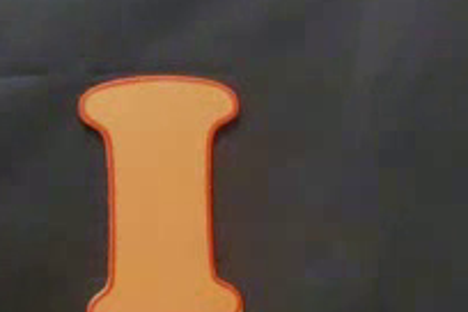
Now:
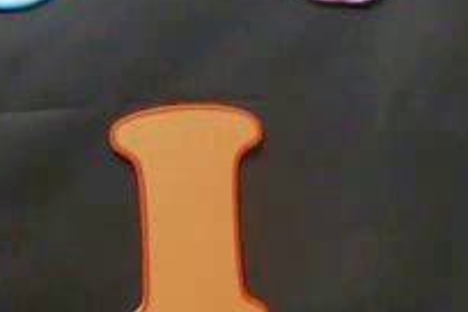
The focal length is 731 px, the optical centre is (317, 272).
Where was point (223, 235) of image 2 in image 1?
[195, 212]
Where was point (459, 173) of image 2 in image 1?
[442, 156]
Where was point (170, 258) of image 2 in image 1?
[138, 236]
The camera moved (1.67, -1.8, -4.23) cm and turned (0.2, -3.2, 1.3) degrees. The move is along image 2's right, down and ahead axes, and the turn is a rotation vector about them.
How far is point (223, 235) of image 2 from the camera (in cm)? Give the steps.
Same point in image 1: (195, 212)
Lens distortion: too large to triangulate
Depth by eye: about 81.4 cm
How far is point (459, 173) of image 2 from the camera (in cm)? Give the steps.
Same point in image 1: (442, 156)
Lens distortion: too large to triangulate
Depth by eye: about 87.9 cm
